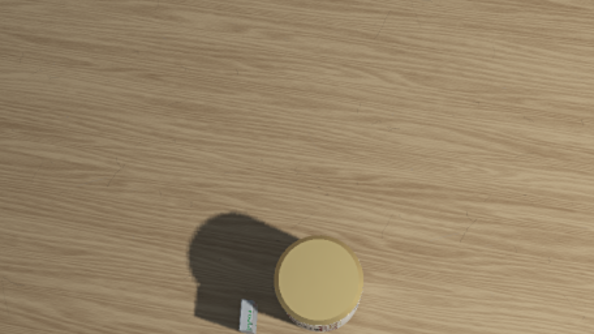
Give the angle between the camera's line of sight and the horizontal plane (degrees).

Approximately 77 deg.

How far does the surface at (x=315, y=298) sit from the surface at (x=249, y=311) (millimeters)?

Approximately 78 millimetres.

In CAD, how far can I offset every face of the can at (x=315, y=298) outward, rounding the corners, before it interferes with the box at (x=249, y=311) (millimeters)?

Approximately 22 millimetres.

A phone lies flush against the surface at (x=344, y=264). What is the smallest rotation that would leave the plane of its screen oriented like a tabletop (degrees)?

Approximately 0 deg.

